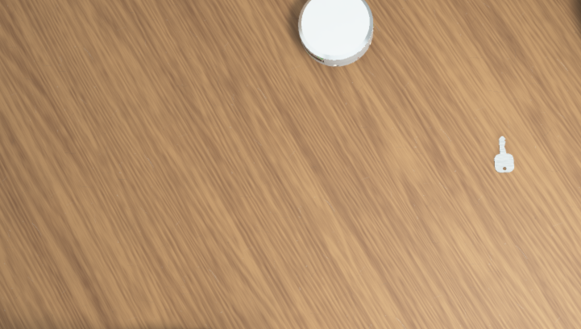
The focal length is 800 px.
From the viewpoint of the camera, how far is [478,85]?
0.905 metres

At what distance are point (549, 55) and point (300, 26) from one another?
0.284 metres

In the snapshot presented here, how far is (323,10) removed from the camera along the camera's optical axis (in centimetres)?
90.2

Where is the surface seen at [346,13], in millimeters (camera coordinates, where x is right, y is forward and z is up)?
(63, 898, 170)

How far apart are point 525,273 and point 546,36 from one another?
0.270m

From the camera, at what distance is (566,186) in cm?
87.8

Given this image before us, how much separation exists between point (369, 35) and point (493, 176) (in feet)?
0.690

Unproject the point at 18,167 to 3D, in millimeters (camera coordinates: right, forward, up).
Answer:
(-323, 947, -3)

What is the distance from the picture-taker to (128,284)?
0.911 m

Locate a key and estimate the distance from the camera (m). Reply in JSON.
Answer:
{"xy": [503, 159], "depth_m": 0.886}

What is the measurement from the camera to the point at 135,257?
91.5cm

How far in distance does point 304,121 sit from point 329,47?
0.090 m

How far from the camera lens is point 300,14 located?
906mm

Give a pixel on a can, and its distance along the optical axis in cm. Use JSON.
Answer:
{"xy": [336, 27], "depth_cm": 89.7}

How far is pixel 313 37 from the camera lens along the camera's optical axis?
35.34 inches

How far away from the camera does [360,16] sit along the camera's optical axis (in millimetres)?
896
